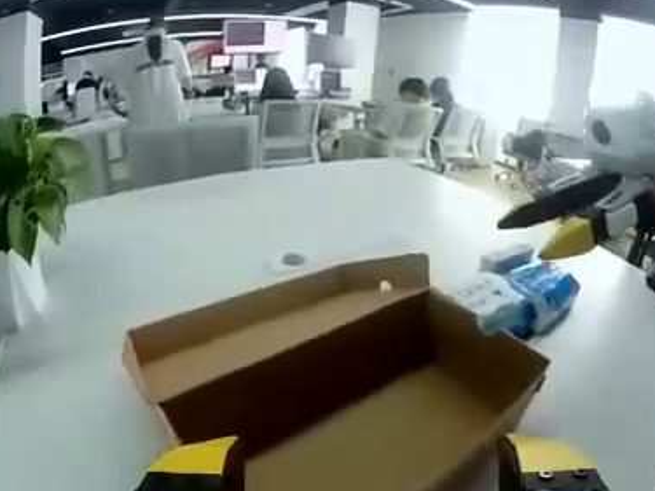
**From the camera, how far is the spot at 362,145? A rough figure will do. Reply in plain English.**
About 10 ft.

**Which is farther from the spot the photo was taken from, the spot at 556,86 or the spot at 301,376? Reply in plain English.**
Probably the spot at 556,86.

**Give the depth of the spot at 596,130 relative to the camera. A rough figure will do. Reply in plain English.**
1 ft or so.

**What is the true 3D distance from the spot at 301,376 to the spot at 636,76? A rough figure will do. Reply in plain English.**
Best guess: 17 ft.

**What's the range from the camera to the spot at 636,76? A rough figure will do. Reply in plain English.**
It's about 10 ft away.

**How far off is the spot at 434,18 from whoever took this picture? A rough figure will do. Reply in plain English.**
17 ft.

**In the actual world, the spot at 434,18 is how far from the spot at 362,145? A rough figure will do. Reply in plain English.**
It's about 13 ft.

